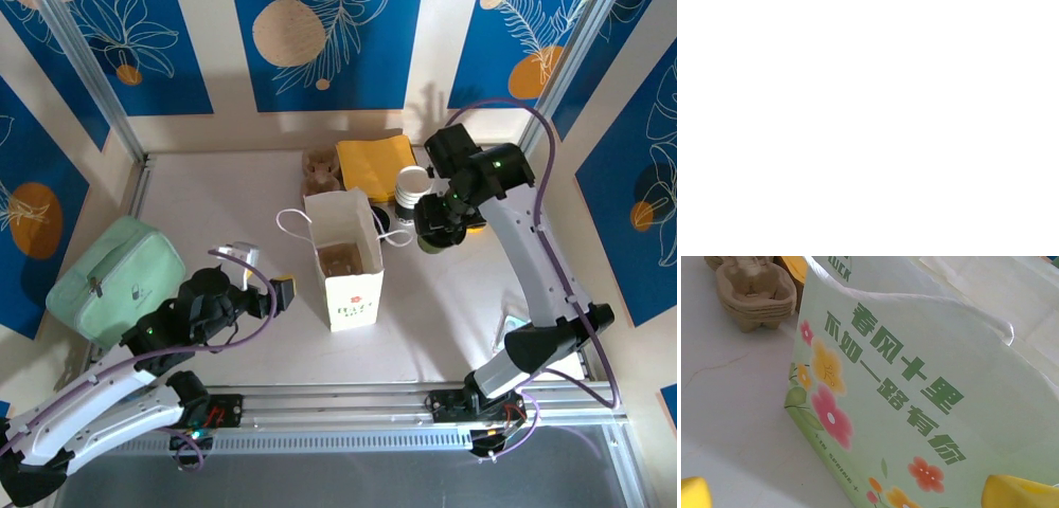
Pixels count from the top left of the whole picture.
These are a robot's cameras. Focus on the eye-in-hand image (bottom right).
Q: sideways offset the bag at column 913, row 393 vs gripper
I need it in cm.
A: 4.2 cm to the right
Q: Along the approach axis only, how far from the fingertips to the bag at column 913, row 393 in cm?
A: 8.6 cm
